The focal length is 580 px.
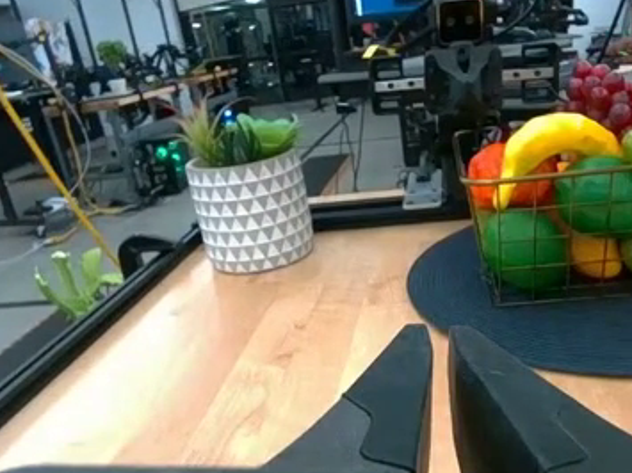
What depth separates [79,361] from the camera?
0.537 m

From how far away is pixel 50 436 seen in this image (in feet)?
1.422

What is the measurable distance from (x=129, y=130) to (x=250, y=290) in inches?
195.35

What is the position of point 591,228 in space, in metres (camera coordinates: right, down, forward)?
(0.221, -0.007, 0.441)

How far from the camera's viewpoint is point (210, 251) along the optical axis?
2.275 feet

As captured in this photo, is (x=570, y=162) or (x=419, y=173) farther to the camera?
(x=419, y=173)

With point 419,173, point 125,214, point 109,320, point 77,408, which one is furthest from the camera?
point 125,214

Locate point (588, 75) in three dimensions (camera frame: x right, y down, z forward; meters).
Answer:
(0.246, -0.146, 0.500)

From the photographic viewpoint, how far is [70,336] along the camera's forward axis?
0.546 metres

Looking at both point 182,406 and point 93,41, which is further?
point 93,41

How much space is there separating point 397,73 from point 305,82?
18.266 ft

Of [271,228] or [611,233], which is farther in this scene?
[271,228]

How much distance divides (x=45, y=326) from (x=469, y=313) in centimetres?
270.6

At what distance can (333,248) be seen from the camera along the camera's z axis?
70.9 cm

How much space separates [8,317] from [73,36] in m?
3.101

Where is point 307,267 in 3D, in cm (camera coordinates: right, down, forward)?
(-0.8, 3.6, 66.5)

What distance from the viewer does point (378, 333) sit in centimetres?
48.9

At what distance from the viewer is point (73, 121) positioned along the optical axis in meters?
5.005

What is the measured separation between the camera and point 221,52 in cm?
598.7

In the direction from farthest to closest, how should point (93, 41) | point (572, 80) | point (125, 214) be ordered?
point (93, 41), point (125, 214), point (572, 80)

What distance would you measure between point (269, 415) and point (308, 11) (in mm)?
5901

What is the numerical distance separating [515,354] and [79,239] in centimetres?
414.2

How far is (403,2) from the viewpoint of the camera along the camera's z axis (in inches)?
55.96
